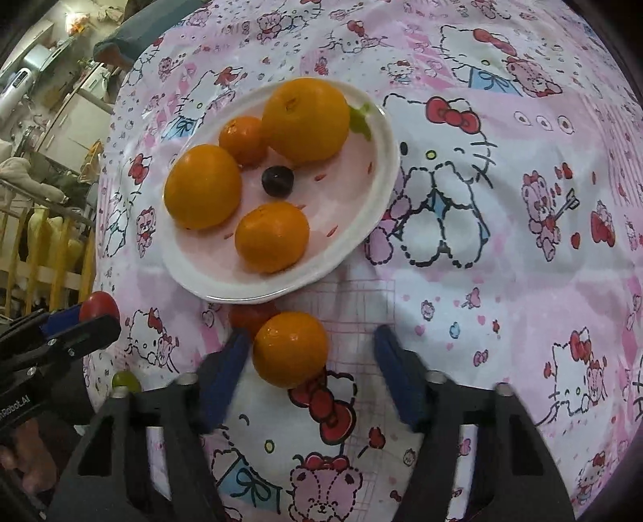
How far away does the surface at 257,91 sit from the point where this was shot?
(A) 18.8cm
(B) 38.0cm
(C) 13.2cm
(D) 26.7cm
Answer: (A) 18.8cm
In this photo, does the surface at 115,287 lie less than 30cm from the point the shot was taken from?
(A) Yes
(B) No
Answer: (A) Yes
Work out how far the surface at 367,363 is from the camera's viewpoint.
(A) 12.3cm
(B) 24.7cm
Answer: (A) 12.3cm
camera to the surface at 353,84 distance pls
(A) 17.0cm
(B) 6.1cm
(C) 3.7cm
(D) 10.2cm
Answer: (A) 17.0cm
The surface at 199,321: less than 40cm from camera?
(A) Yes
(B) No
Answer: (A) Yes
